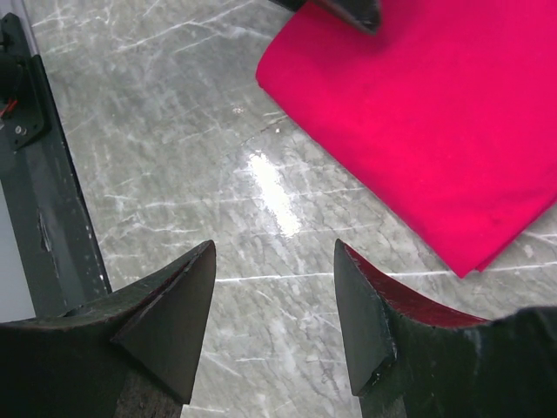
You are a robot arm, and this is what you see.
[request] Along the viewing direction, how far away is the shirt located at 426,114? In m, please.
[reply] about 0.274 metres
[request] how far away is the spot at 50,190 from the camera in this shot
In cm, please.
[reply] about 43.2 centimetres
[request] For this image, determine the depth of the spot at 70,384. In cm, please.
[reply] about 5.5 centimetres
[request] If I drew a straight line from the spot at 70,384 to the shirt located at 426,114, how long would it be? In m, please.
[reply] about 0.284 metres
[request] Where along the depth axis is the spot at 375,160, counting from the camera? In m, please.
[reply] about 0.285 metres
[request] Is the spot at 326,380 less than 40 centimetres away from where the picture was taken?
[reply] yes
